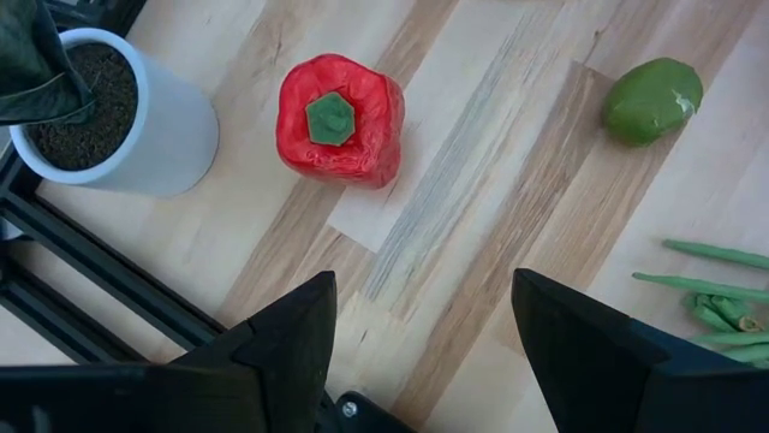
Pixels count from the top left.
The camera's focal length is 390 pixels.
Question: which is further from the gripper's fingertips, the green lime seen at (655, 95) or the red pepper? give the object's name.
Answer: The green lime

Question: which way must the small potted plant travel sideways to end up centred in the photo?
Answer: Right

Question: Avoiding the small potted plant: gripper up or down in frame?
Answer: Down

